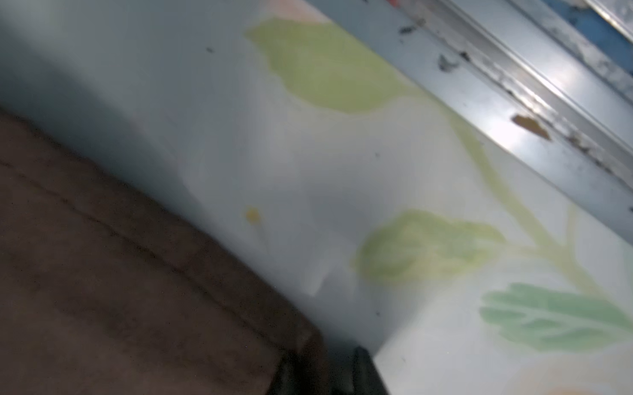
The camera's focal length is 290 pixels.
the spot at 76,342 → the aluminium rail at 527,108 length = 15.9 centimetres
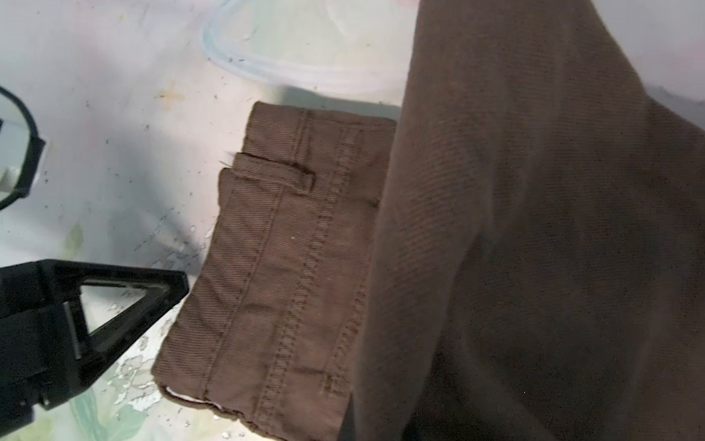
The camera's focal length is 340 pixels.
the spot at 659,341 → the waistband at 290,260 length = 20.8 centimetres
